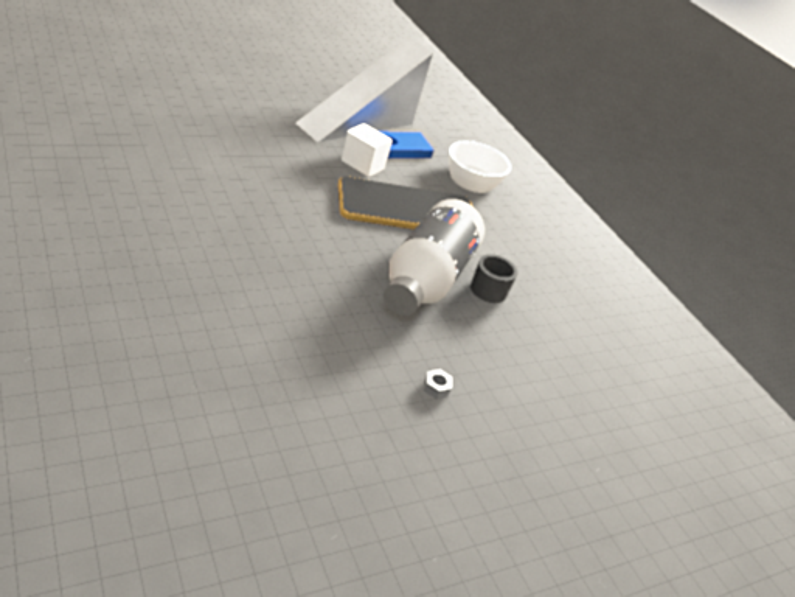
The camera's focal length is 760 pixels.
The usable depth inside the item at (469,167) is 1.0 inches.
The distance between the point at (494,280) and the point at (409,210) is 5.2 inches.
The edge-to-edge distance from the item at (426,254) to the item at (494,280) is 0.3 inches.
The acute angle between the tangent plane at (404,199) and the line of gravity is 90°.
